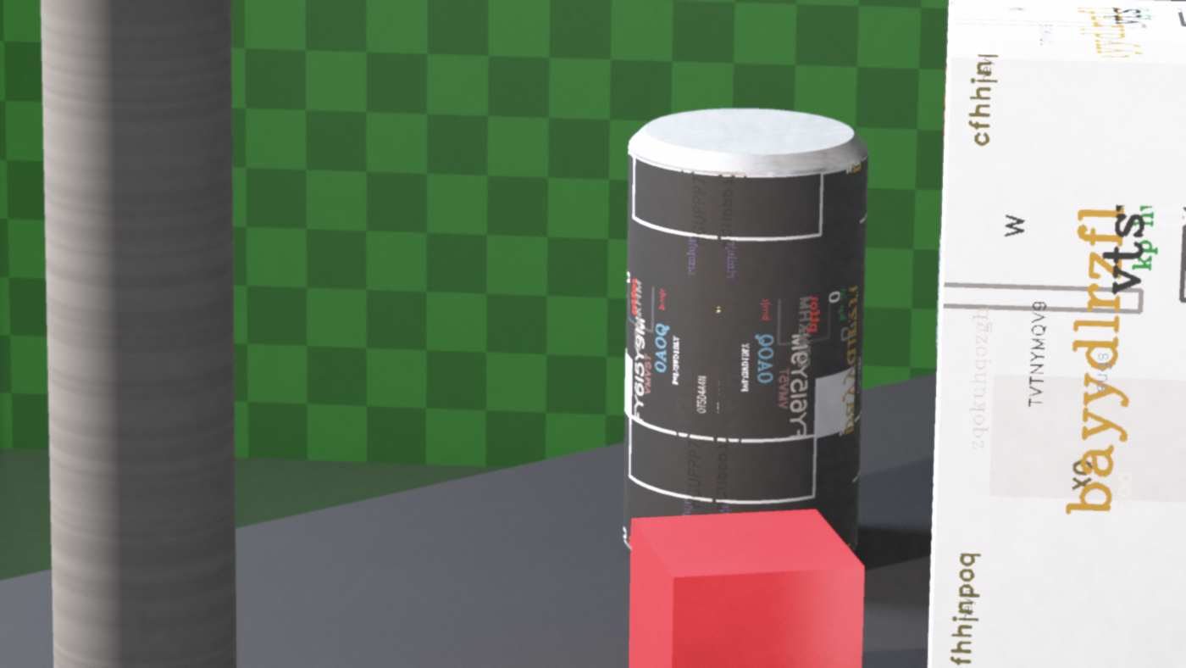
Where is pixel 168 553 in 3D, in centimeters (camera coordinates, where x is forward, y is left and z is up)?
(55.6, 5.1, -2.6)

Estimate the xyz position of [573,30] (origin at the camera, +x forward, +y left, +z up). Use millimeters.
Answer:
(4482, 19, 293)

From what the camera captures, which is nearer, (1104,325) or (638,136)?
(1104,325)

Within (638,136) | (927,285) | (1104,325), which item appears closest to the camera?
(1104,325)

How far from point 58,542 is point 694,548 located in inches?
23.77

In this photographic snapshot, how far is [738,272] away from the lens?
125.8cm

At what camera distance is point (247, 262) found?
457.2 cm

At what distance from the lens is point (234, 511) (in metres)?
0.565

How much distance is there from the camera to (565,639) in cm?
123.8

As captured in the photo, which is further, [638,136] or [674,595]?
[638,136]

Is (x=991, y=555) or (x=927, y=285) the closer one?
(x=991, y=555)

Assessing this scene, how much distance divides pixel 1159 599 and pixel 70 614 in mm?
559

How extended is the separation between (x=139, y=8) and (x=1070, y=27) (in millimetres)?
572

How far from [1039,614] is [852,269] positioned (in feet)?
0.681

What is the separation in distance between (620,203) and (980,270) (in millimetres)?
3458

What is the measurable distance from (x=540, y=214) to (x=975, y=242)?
3.472 m

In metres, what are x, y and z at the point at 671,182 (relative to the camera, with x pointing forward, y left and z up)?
(1.259, -0.021, 0.041)

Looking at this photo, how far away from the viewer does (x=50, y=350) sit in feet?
1.826

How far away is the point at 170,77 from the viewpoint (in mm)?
541

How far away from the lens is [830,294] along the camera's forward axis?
49.92 inches

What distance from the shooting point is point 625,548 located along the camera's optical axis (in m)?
1.316

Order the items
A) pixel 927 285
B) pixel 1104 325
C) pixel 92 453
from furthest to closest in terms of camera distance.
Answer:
1. pixel 927 285
2. pixel 1104 325
3. pixel 92 453

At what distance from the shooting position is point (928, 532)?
133.3 cm
